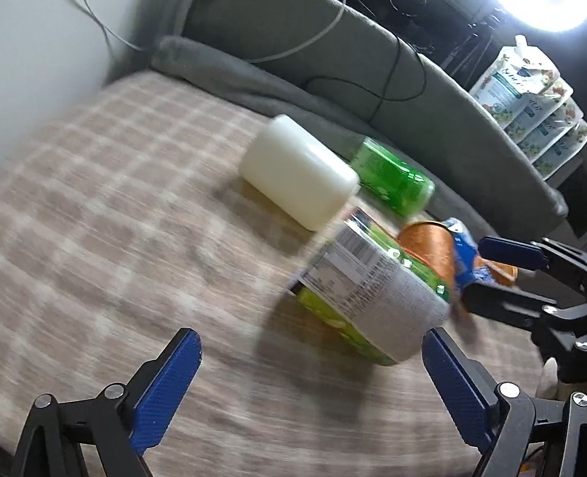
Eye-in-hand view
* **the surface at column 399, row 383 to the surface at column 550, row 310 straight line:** 154 millimetres
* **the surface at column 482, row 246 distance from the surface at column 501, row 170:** 335 millimetres
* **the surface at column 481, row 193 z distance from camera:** 441 millimetres
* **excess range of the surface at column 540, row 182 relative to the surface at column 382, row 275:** 230 millimetres
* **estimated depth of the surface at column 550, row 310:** 88 millimetres
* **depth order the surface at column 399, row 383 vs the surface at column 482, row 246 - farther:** The surface at column 399, row 383
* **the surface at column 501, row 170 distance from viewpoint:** 400 millimetres
